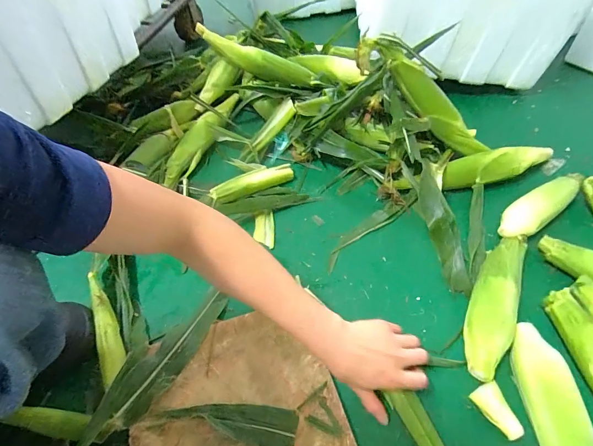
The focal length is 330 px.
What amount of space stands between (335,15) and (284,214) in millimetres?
890

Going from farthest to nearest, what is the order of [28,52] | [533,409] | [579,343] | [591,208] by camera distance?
[591,208] > [28,52] > [579,343] > [533,409]

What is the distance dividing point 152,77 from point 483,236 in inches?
33.14

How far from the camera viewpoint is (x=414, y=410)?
1.300 ft

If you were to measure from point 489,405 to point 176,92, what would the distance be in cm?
86.1

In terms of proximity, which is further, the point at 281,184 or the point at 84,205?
the point at 281,184

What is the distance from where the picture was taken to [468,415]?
41.7 centimetres

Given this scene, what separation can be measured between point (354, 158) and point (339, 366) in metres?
0.400

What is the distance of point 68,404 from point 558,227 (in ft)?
2.746

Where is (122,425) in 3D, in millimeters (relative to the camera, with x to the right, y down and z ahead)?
(-218, 254, 409)

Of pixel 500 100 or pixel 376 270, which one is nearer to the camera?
pixel 376 270

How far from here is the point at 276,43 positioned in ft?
2.724

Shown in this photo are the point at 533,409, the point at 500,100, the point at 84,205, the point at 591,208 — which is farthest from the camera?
the point at 500,100

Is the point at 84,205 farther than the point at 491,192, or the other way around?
the point at 491,192

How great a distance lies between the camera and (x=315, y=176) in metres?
0.686

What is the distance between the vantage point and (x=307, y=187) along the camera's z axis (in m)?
0.663

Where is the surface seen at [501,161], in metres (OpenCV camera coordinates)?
(0.387, -0.116, 0.614)

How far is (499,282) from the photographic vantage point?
0.468m

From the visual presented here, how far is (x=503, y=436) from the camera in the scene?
1.290 ft

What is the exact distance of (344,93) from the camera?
0.688 meters

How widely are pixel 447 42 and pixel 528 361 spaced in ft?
2.122

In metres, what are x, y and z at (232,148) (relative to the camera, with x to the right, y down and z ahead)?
(-0.145, -0.169, 0.745)

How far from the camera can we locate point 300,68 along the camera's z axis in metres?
0.777
